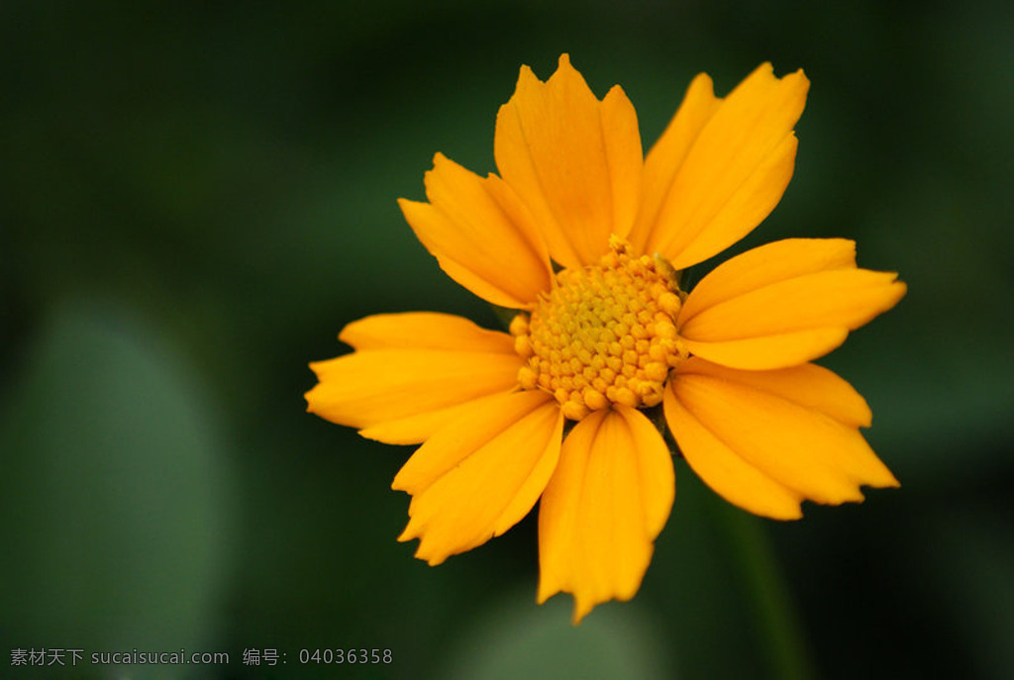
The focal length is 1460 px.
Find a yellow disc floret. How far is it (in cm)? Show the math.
Position in the image: (603, 334)
Endpoints: (524, 388), (672, 274)
Size in pixels = √((672 − 524)² + (388 − 274)²) = 187 px
True size ≈ 1.3 cm
Depth = focal length × true size ÷ size in pixels = 1460 × 1.3 ÷ 187 = 10.1 cm
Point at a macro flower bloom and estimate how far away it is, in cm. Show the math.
Position in the image: (615, 335)
Endpoints: (395, 489), (805, 95)
Size in pixels = √((805 − 395)² + (489 − 95)²) = 569 px
True size ≈ 4.0 cm
Depth = focal length × true size ÷ size in pixels = 1460 × 4.0 ÷ 569 = 10.3 cm
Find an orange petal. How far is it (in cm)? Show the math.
Position in the image: (772, 435)
Endpoints: (663, 402), (896, 481)
Size in pixels = √((896 − 663)² + (481 − 402)²) = 246 px
True size ≈ 1.6 cm
Depth = focal length × true size ÷ size in pixels = 1460 × 1.6 ÷ 246 = 9.5 cm
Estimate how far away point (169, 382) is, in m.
0.130
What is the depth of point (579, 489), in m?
0.099
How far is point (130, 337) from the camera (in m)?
0.133
